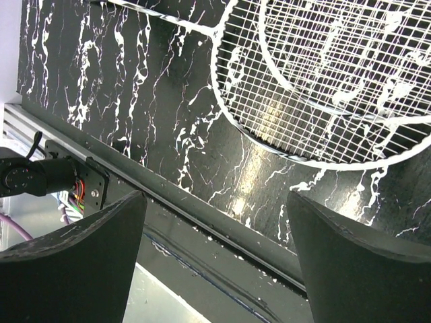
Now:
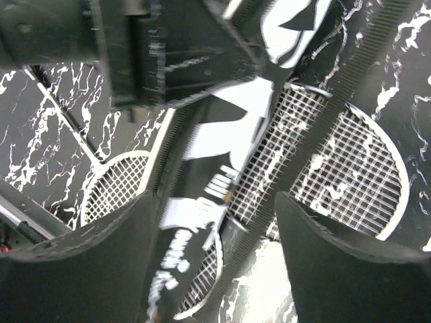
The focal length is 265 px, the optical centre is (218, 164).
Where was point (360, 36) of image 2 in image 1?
out of view
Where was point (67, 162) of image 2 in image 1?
[112, 93]
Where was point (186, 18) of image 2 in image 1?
moved
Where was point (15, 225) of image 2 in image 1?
[83, 160]
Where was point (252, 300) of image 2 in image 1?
hidden
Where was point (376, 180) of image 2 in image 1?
out of view
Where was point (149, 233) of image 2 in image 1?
on the gripper
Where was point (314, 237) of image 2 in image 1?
on the gripper
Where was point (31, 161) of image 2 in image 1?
[83, 99]
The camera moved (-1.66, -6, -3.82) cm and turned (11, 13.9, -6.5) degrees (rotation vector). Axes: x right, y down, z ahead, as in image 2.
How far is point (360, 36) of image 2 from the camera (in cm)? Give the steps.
In image 1: out of view, so can't triangulate
Depth: about 32.4 cm
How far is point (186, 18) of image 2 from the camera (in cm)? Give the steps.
In image 1: it moved, so can't triangulate
Depth: about 11.9 cm
